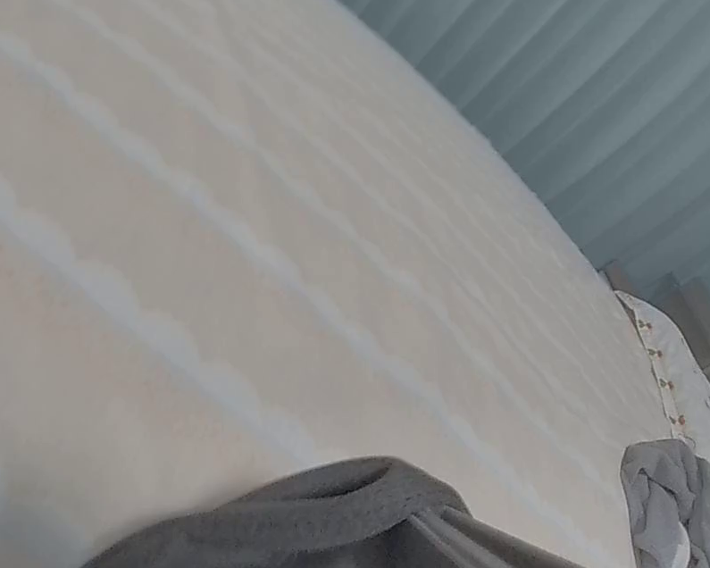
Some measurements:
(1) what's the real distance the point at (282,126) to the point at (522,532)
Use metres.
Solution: 0.295 metres.
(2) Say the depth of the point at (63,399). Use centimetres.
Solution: 10.8 centimetres.
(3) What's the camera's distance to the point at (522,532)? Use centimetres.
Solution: 26.3 centimetres.
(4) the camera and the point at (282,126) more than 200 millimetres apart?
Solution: Yes.
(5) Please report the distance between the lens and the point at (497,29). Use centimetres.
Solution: 122.6 centimetres.
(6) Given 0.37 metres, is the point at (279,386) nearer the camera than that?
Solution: Yes.
